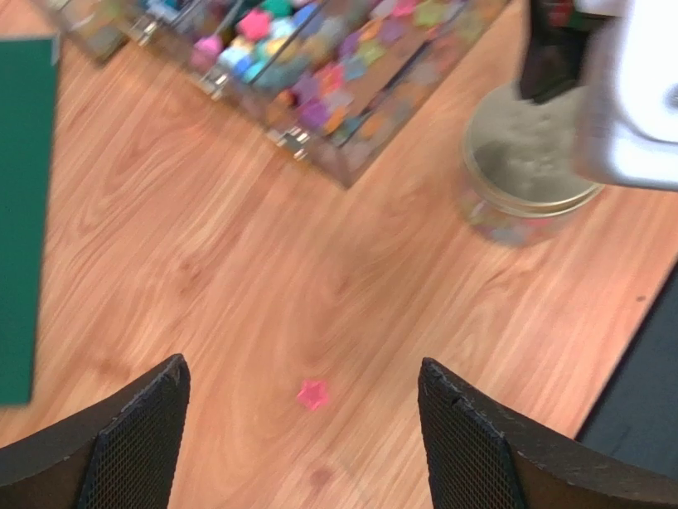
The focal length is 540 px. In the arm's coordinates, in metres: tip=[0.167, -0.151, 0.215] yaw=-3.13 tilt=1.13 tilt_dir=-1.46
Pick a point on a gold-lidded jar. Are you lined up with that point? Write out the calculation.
Gold-lidded jar: at (523, 196)
Where the gripper would land if it went straight down: (369, 410)
Offset right in the picture ≈ 0.092 m
Offset up in the picture ≈ 0.113 m
Picture right, in the arm's axes = (cos(yaw), sin(yaw)) = (cos(-3.13), sin(-3.13)) = (-1.000, -0.012)
Picture up, in the arm's axes = (-sin(yaw), cos(yaw)) = (0.012, -1.000)
Move = offset right × picture right + offset up × picture up = 0.092 × (-1.000, -0.012) + 0.113 × (0.012, -1.000) = (-0.091, -0.114) m
Goal = tip + move = (0.167, -0.151) + (-0.091, -0.114) = (0.076, -0.265) m
Distance to move = √((-0.091)² + (-0.114)²) = 0.146 m
Lined up (within 0.02 m)? 0.146 ≥ 0.02, so no
